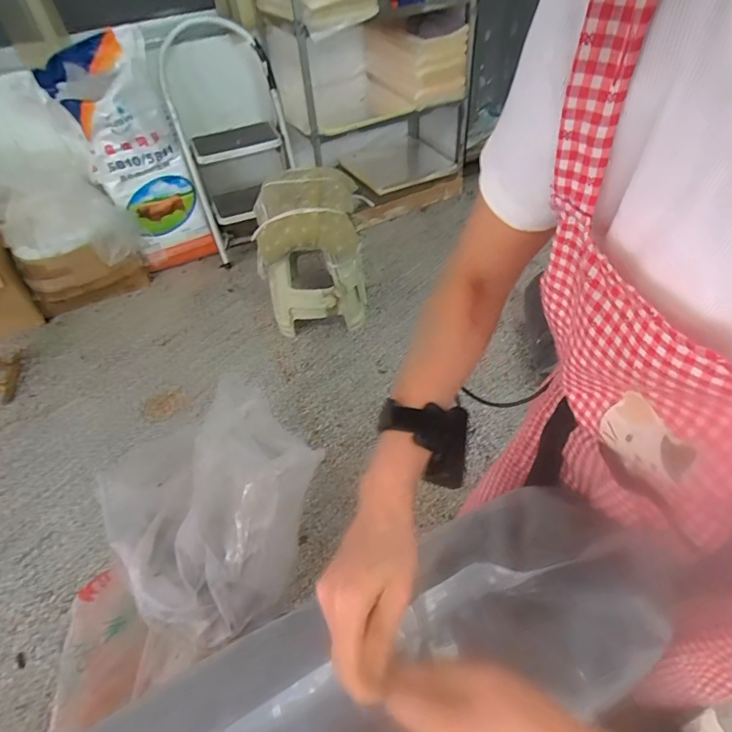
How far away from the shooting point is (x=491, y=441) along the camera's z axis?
1.440m

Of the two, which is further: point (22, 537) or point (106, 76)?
point (106, 76)

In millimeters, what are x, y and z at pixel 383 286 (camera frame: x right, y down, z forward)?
(75, -348, 2000)

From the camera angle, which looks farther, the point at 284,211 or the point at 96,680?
the point at 284,211

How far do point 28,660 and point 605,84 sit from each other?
1542mm

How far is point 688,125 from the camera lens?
0.198 m

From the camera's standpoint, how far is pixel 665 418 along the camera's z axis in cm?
26.5

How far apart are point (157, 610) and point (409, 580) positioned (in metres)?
0.841

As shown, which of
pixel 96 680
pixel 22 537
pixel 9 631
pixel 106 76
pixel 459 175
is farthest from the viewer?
pixel 459 175

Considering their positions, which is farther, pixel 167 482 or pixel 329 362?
pixel 329 362

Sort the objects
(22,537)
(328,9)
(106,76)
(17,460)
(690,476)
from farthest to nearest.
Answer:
(106,76) → (328,9) → (17,460) → (22,537) → (690,476)

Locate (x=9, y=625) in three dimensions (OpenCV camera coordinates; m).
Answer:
(-0.905, 0.658, 1.165)

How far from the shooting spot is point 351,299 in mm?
1750

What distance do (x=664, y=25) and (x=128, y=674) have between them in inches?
52.49

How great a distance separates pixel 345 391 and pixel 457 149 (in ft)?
4.652

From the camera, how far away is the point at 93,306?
6.818 feet

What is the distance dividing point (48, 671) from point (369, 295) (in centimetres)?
155.2

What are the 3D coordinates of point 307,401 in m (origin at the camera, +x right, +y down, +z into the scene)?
(-0.205, 0.125, 1.602)

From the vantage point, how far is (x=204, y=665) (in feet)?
1.328

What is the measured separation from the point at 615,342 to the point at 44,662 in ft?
4.745

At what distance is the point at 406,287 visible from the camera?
1.968 metres

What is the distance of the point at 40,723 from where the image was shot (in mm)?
1022

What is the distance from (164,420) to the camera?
1597mm
